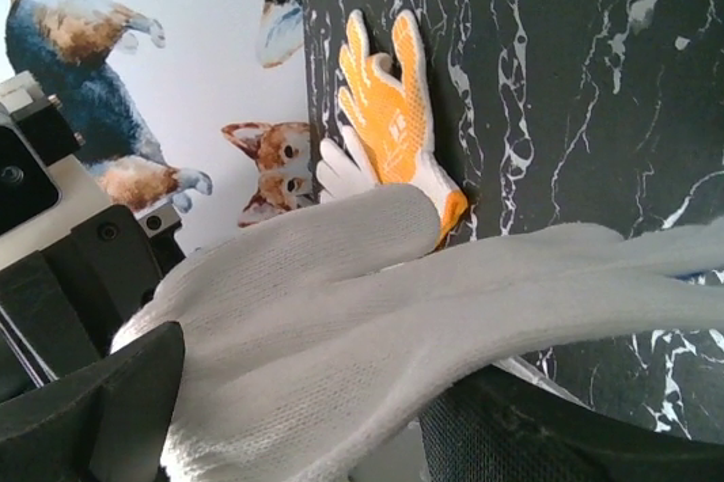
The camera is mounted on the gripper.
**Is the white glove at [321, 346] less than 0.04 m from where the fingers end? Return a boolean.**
true

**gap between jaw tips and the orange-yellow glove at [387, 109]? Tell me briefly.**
0.341 m, roughly.

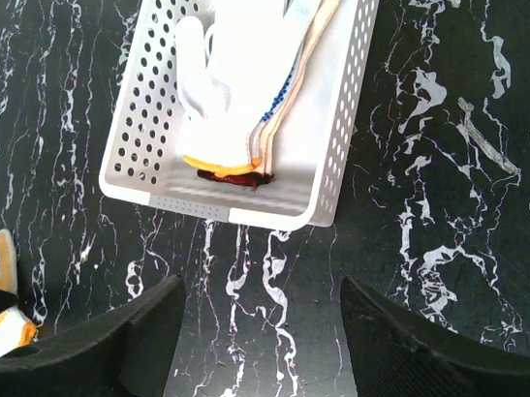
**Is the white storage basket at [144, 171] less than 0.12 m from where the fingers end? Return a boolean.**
false

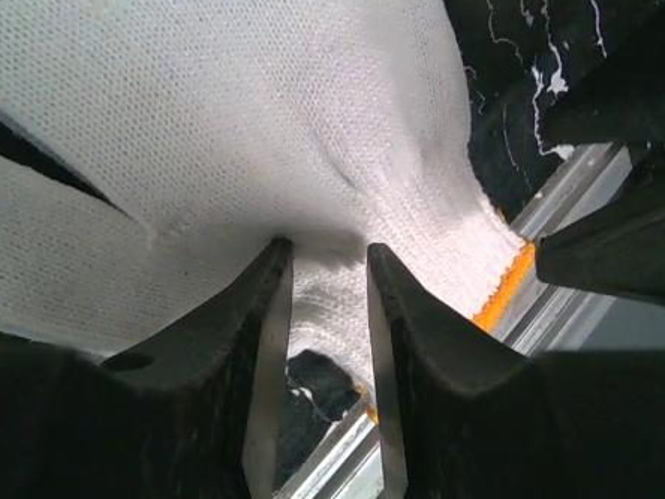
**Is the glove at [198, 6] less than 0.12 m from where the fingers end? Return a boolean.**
true

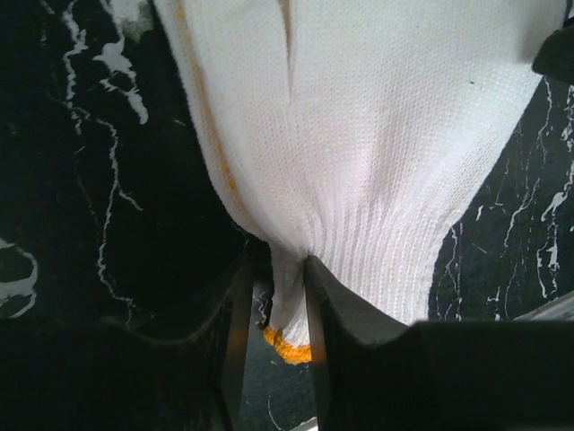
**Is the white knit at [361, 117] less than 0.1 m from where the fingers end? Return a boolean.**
true

